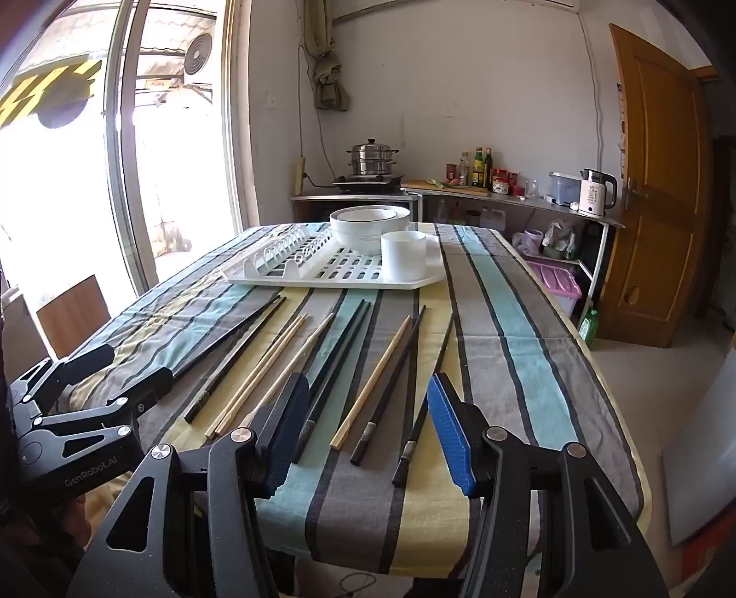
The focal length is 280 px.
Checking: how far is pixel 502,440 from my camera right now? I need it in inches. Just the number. 2.7
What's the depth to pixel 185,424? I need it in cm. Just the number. 20.2
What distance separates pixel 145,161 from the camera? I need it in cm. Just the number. 186.2
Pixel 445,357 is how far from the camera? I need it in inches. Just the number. 11.0
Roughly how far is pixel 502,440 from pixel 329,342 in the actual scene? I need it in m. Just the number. 0.253
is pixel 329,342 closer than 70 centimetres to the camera Yes.
